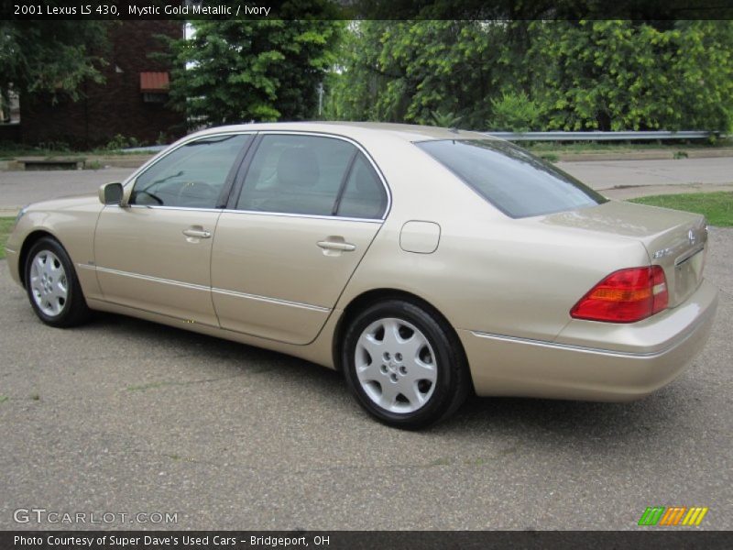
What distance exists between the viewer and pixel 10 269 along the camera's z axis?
571 centimetres

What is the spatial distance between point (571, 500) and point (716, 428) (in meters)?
1.18

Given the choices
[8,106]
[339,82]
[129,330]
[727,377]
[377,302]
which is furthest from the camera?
[339,82]

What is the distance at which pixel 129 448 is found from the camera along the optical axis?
3.52 metres

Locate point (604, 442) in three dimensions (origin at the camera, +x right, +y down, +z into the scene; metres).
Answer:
(1.16, 0.81, 3.68)

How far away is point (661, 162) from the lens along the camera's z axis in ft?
67.7

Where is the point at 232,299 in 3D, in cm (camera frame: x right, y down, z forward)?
(-77, 14, 433)

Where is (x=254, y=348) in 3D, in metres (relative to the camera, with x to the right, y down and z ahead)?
(-0.75, 0.49, 5.05)

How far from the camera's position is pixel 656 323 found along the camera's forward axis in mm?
3338

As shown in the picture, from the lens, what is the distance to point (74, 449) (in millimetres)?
3508

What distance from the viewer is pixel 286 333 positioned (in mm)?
4172

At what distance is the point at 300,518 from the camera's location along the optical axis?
2.96 m

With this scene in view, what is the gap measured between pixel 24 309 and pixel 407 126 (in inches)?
135

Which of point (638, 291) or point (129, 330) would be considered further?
point (129, 330)

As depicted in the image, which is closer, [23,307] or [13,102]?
[23,307]

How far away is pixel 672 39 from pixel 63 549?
25057 mm

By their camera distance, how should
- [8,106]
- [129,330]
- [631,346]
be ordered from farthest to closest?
1. [8,106]
2. [129,330]
3. [631,346]

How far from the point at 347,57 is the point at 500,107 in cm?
897

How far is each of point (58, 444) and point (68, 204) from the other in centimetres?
234

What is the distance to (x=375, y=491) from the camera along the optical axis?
3176 millimetres

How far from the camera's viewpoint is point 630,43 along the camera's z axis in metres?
23.5

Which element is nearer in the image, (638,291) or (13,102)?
(638,291)

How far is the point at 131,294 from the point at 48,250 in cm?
97
